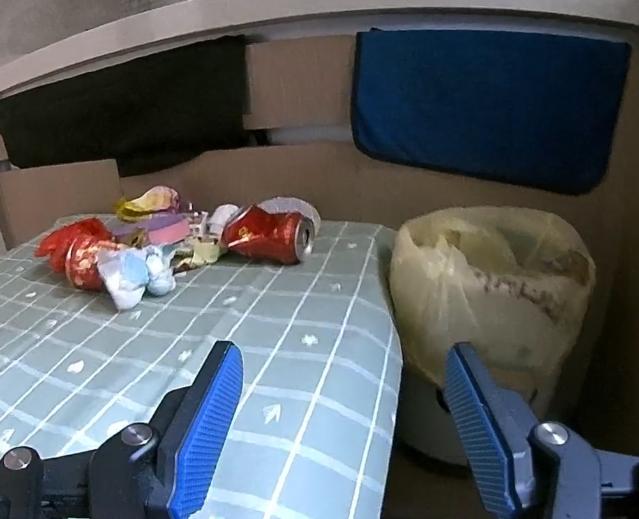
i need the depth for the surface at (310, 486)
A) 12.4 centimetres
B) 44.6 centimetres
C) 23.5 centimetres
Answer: C) 23.5 centimetres
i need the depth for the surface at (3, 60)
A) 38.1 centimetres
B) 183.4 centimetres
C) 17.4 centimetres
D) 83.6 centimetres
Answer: D) 83.6 centimetres
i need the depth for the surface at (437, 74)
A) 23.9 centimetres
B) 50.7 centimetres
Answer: B) 50.7 centimetres
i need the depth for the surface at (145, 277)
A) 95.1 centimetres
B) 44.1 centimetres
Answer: B) 44.1 centimetres
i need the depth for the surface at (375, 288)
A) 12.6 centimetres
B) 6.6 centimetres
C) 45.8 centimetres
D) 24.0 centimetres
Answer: C) 45.8 centimetres
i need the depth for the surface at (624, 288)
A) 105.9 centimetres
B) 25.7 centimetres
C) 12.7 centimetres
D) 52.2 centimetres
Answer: D) 52.2 centimetres
